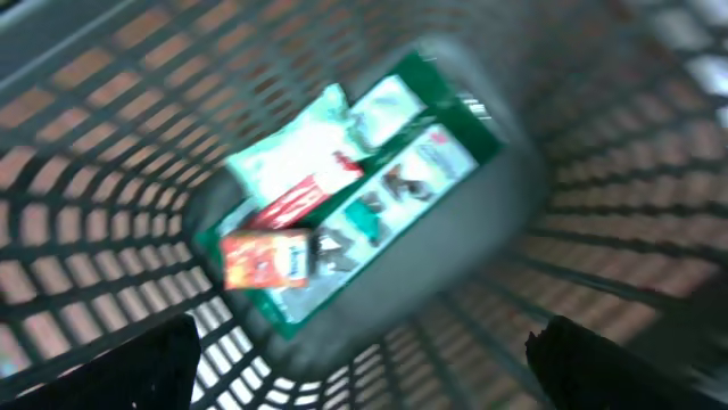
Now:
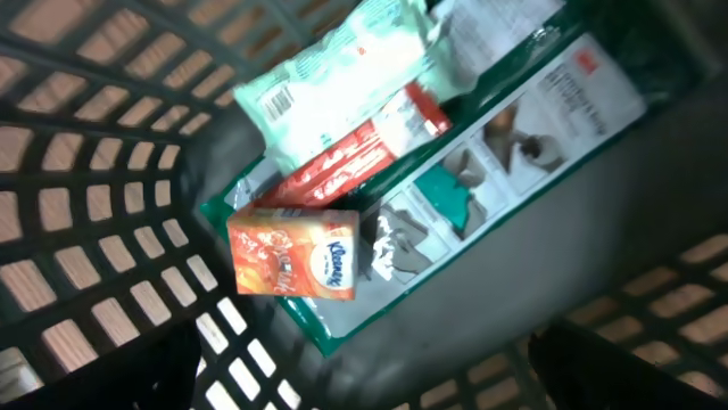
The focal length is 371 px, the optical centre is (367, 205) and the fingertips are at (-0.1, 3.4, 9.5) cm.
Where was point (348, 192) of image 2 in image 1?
[302, 218]
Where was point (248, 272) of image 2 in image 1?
[235, 271]
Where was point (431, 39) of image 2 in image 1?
[349, 126]
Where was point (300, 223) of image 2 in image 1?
[272, 234]
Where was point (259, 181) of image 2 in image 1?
[240, 216]
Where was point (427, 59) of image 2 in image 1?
[346, 138]
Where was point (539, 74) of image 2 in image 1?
[413, 146]
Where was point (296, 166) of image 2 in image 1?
[266, 204]
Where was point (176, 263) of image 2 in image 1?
[183, 270]
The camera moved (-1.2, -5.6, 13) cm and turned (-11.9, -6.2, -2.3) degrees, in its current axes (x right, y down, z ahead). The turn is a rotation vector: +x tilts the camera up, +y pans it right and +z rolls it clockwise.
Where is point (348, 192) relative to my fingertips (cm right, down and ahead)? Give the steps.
In image 1: (302, 218)
Lens distortion: small
Without the rotation = (302, 218) rotated by (11.9, 6.2, 2.3) degrees = (343, 139)
Parallax in y = 139 − 192 = -53 px
Pixels from centre = 139 − 205 = -66 px
Depth = (focal length × move down − pixels from centre × move ahead) / parallax = (371 × (-5.6) − (-66) × 13) / (-53) = (-2077.6 − (-858)) / (-53) = -1219.6 / (-53) = 23.0 cm
Right of the camera = (x − centre x) × depth / focal length = (348 − 367) × 23.0 / 371 = -1.2 cm
Down from the camera = (y − centre y) × depth / focal length = (192 − 205) × 23.0 / 371 = -0.8 cm
From the fingertips = (right, down, depth) − fingertips = (-1.2, -0.8, 23.0) − (-0.1, 3.4, 9.5) = (-1.1, -4.2, 13.5) cm
Would the fingertips close on that exact spot? no
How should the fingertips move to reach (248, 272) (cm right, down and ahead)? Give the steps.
In image 1: (235, 271)
Lens distortion: small
Without the rotation = (235, 271) rotated by (11.9, 6.2, 2.3) degrees = (279, 188)
Parallax in y = 188 − 272 = -84 px
Pixels from centre = 188 − 205 = -17 px
Depth = (focal length × move down − pixels from centre × move ahead) / parallax = (371 × (-5.6) − (-17) × 13) / (-84) = (-2077.6 − (-221)) / (-84) = -1856.6 / (-84) = 22.1 cm
Right of the camera = (x − centre x) × depth / focal length = (248 − 367) × 22.1 / 371 = -7.1 cm
Down from the camera = (y − centre y) × depth / focal length = (272 − 205) × 22.1 / 371 = 4.0 cm
From the fingertips = (right, down, depth) − fingertips = (-7.1, 4.0, 22.1) − (-0.1, 3.4, 9.5) = (-7.0, 0.6, 12.6) cm
Would the fingertips close on that exact spot? no
